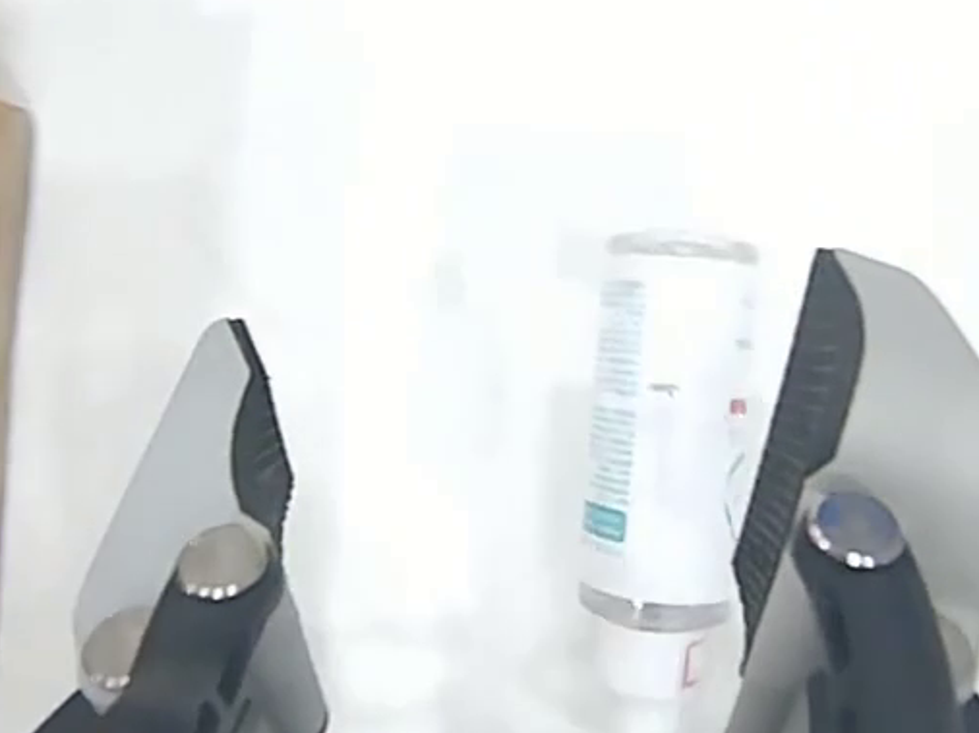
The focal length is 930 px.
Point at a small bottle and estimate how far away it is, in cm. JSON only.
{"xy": [660, 457], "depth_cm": 21.9}
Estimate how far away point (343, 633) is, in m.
0.270
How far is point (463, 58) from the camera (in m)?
0.269
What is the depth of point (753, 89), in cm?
25.6
